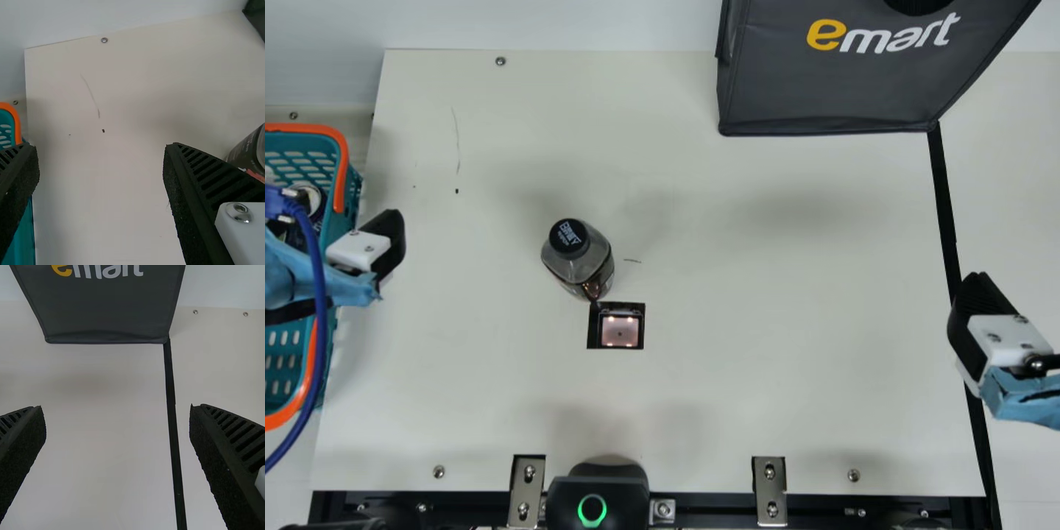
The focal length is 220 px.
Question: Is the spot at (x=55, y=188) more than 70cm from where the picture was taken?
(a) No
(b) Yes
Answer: a

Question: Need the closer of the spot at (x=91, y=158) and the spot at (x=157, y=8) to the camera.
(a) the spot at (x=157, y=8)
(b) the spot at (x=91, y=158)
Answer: b

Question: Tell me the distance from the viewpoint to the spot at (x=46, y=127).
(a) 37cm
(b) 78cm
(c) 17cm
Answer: a

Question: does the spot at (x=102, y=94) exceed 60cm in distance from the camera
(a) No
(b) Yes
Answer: a

